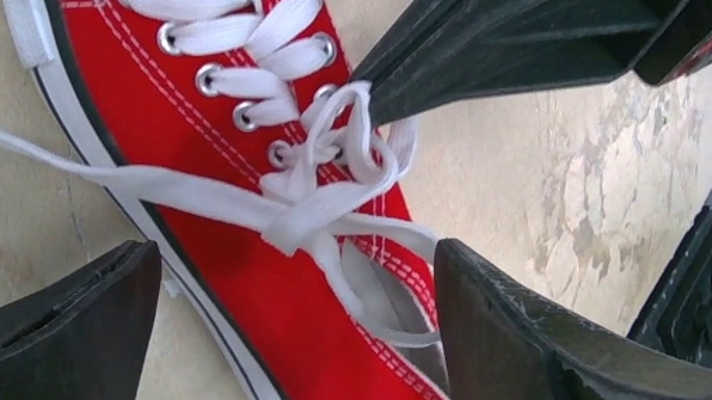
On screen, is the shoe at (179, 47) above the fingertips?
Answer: yes
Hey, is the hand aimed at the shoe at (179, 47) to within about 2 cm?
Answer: no
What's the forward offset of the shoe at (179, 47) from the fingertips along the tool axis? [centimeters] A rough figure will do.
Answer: 5
